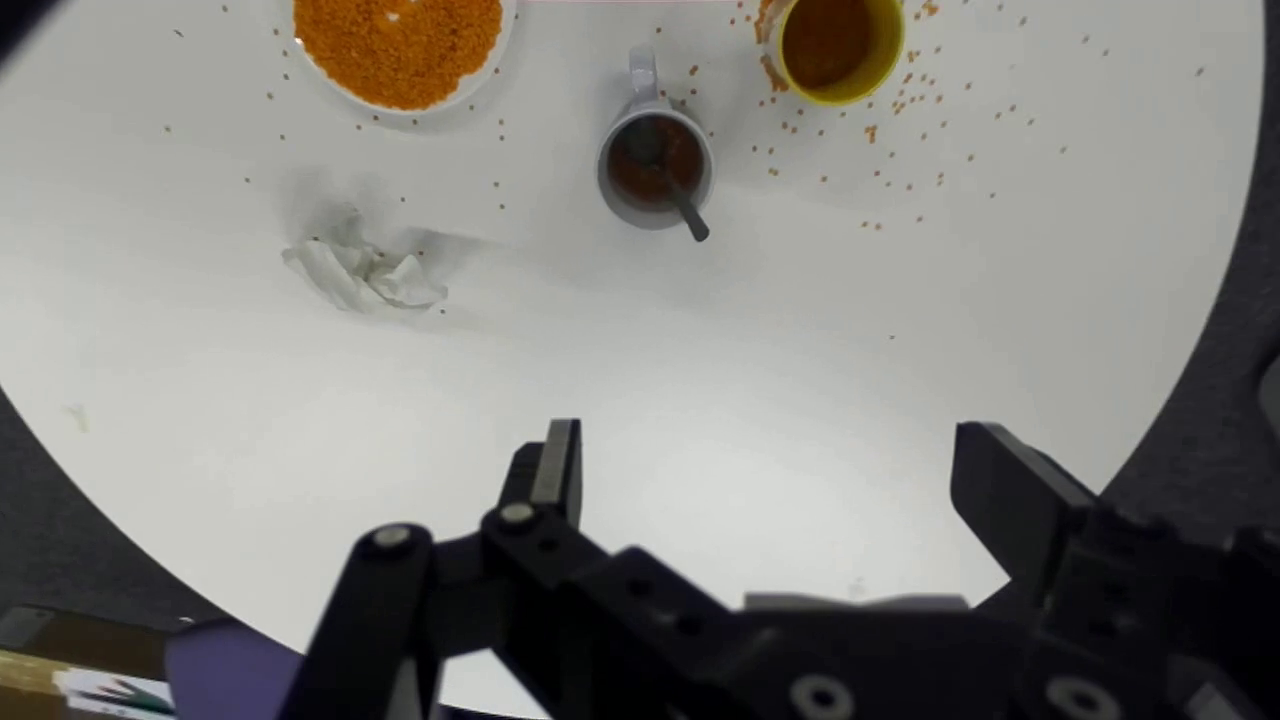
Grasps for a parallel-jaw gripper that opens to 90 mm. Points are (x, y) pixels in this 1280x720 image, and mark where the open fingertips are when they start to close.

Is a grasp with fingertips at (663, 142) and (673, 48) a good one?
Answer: Yes

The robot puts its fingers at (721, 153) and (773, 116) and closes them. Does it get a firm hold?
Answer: No

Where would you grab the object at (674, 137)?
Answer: [[609, 109], [724, 149]]

